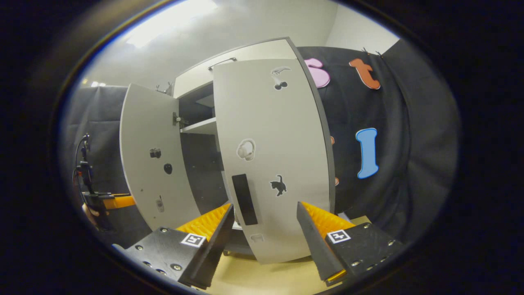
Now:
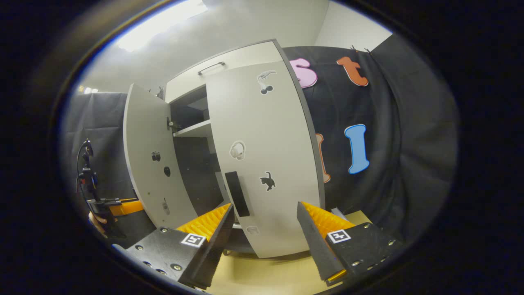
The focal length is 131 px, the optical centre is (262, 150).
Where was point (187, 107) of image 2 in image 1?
[195, 103]
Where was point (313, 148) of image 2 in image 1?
[327, 148]
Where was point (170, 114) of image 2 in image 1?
[178, 109]
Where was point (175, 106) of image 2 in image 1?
[184, 101]
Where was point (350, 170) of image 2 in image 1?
[359, 175]
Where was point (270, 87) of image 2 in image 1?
[284, 83]
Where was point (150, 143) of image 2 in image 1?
[155, 138]
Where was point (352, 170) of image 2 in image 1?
[361, 175]
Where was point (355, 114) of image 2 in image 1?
[367, 118]
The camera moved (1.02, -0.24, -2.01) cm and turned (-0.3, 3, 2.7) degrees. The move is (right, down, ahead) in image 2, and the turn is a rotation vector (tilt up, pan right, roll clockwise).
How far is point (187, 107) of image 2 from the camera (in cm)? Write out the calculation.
Match in image 1: (195, 103)
Lens distortion: too large to triangulate
Depth ≈ 57.5 cm
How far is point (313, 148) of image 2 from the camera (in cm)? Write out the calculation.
Match in image 1: (327, 148)
Lens distortion: too large to triangulate
Depth ≈ 33.2 cm
